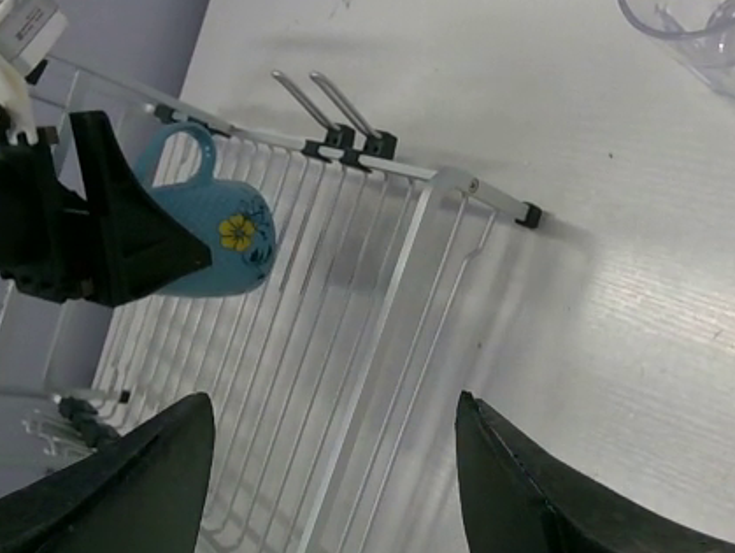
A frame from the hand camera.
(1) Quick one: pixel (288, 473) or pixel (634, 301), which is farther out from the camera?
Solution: pixel (288, 473)
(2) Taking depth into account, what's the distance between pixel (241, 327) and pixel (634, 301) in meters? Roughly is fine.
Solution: approx. 0.36 metres
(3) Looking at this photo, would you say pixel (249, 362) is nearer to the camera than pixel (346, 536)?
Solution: no
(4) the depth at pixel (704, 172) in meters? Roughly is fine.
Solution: approx. 0.37 metres
